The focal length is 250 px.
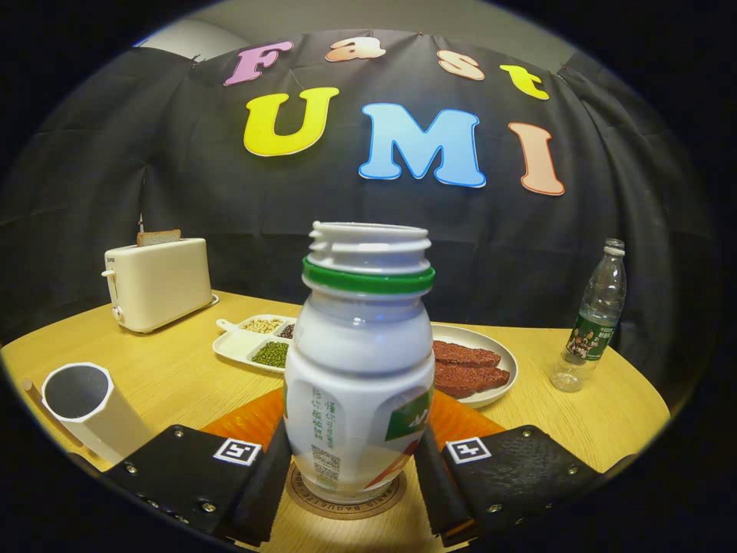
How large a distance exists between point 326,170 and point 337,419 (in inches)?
24.91

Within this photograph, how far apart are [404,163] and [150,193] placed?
874 mm

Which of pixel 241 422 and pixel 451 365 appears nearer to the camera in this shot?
pixel 241 422

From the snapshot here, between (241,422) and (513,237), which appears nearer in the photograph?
(241,422)

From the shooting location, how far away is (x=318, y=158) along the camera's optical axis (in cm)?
57.5

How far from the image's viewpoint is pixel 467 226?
580 mm

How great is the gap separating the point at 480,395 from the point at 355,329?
0.225 meters

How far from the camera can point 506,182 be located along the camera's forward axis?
1.802 ft

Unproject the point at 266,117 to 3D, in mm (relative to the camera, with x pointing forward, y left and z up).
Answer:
(556, 288, 543)

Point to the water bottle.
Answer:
(592, 322)

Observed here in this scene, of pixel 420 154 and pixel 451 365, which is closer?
pixel 451 365

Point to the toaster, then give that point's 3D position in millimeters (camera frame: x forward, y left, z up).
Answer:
(158, 292), at (329, 367, -27)

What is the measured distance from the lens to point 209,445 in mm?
54

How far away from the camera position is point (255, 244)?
624mm

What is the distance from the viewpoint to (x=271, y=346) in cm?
30.8

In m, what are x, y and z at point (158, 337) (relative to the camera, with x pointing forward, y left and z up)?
(0.309, 0.360, -0.117)

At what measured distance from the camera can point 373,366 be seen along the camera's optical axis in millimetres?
69

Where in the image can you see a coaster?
(350, 502)

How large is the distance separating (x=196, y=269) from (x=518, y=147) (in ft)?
2.853

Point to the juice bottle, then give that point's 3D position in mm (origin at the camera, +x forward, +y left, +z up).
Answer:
(358,369), at (69, 3, -31)

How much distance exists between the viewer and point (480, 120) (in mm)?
521

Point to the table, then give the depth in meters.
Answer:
[165, 369], 0.230 meters
